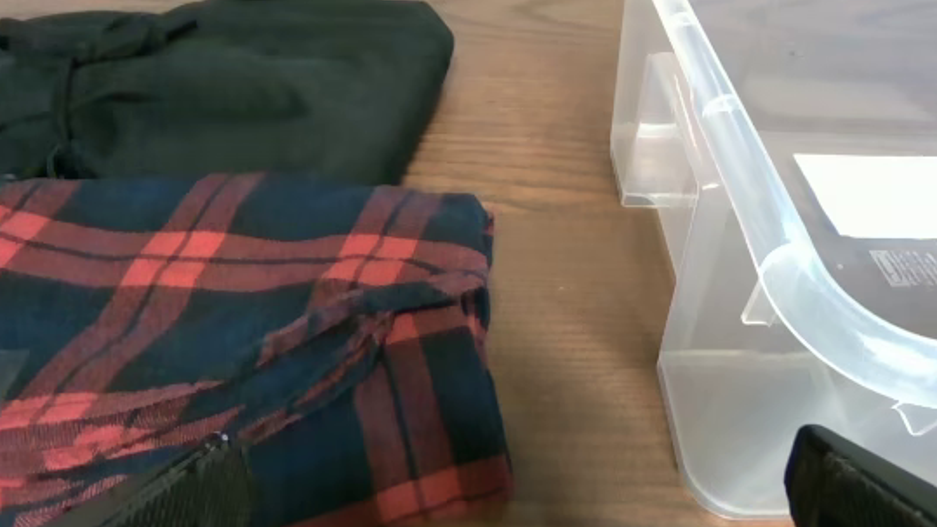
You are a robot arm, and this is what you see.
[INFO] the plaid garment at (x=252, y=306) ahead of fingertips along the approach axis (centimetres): 10.8
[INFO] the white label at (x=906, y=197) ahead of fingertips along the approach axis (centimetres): 24.8
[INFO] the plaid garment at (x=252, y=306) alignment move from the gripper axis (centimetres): 9.3 left; 3.6 down
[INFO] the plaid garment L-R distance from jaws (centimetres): 9.3 left
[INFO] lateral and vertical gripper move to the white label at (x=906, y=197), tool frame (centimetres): 24.1 right; 4.3 down
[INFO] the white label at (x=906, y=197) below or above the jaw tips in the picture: above
